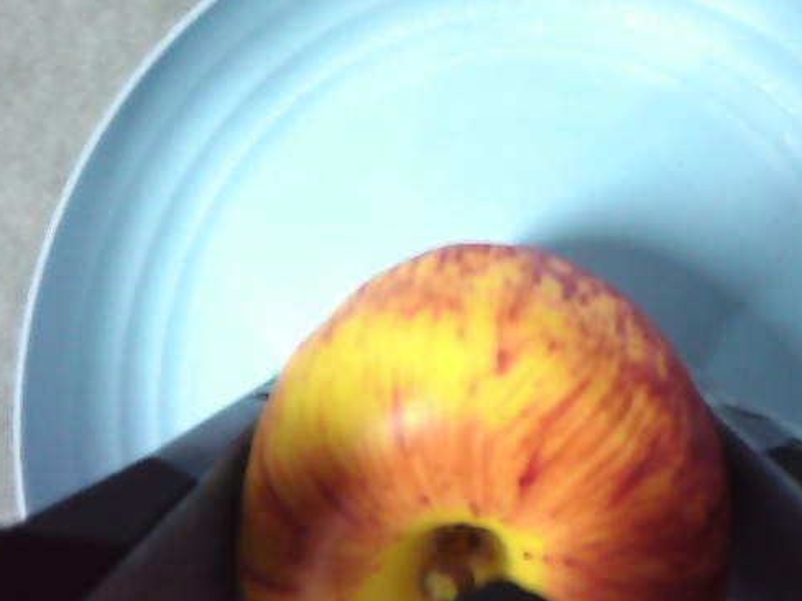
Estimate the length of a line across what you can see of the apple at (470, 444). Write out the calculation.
Physical size ≈ 5.8 cm
Endpoints: (253, 444), (720, 444)
Size in the image = 720 − 253 = 467 px
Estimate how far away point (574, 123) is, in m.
0.150
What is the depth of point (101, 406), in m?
0.162
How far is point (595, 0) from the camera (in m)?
0.149
